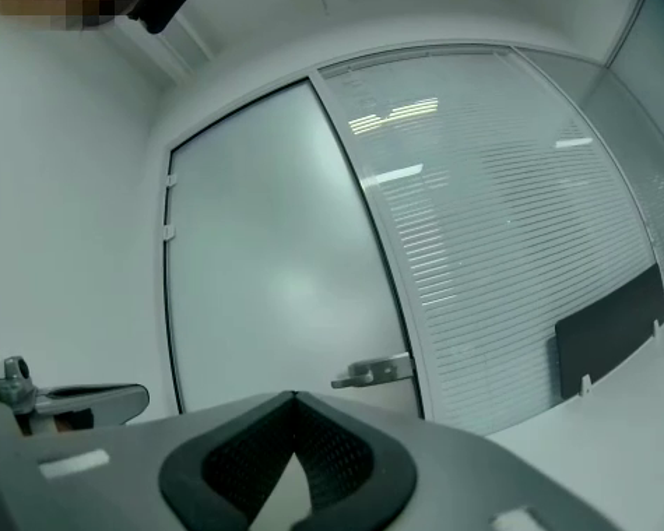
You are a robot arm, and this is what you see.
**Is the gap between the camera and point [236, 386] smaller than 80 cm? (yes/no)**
Yes.

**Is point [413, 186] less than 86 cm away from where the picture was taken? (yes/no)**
Yes.

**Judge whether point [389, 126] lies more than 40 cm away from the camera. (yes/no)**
Yes.

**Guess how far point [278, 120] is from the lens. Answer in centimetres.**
83.5 cm.

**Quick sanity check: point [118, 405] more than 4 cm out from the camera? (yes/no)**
Yes.

